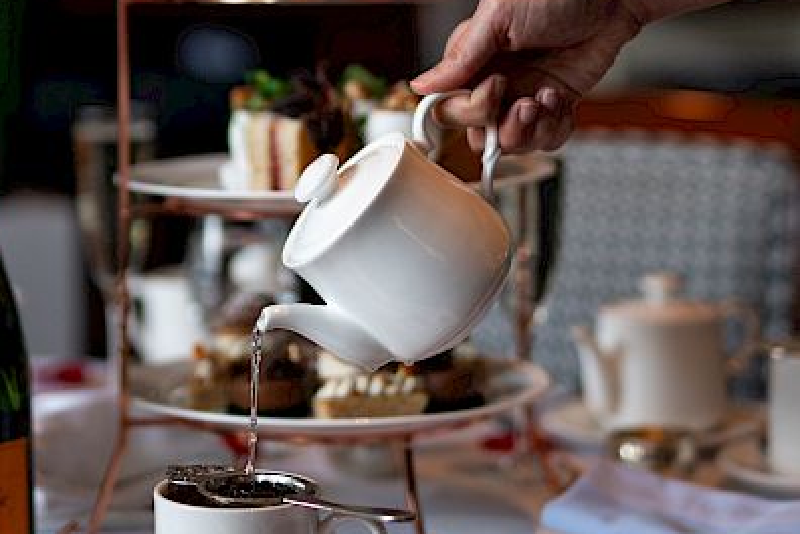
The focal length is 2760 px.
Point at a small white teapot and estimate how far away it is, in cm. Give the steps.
Position in the image: (394, 249)
Edges: (330, 350), (489, 128)
Size in the image = √((489 - 330)² + (350 - 128)²) = 273 px
True size ≈ 14.2 cm
Depth = focal length · true size / size in the image = 2760 · 14.2 / 273 = 143.6 cm
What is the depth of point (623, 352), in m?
2.016
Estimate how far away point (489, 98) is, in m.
1.582
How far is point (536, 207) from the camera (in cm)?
197.8
